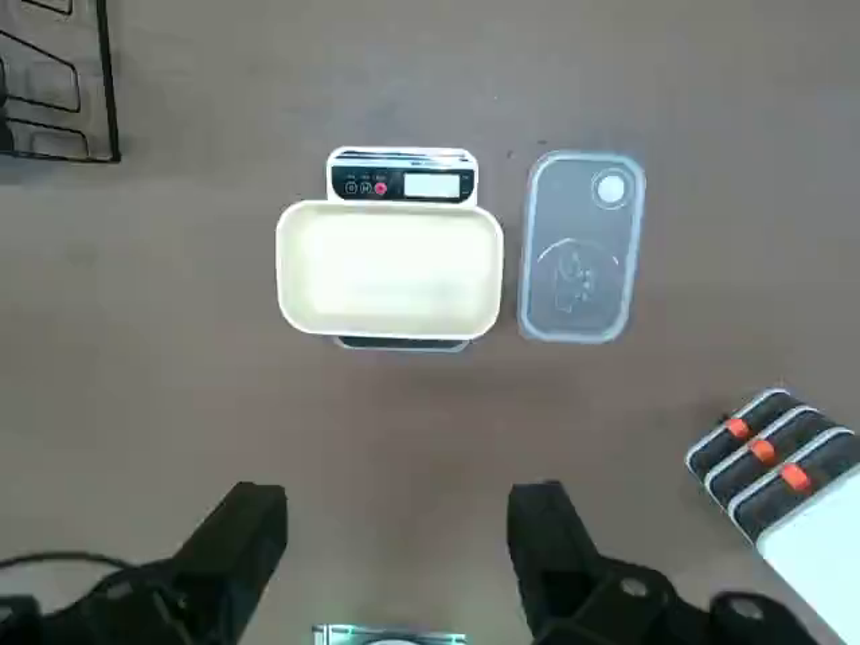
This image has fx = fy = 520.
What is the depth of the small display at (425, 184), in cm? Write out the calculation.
Actual size ≈ 5.5 cm
Endpoints: (403, 184), (459, 186)
Size in pixels = √((459 - 403)² + (186 - 184)²) = 56 px
Depth = focal length × actual size / size in pixels = 520 × 5.5 / 56 = 51.1 cm
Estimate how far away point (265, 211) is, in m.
0.538
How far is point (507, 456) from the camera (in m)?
0.596
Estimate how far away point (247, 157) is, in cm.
52.5
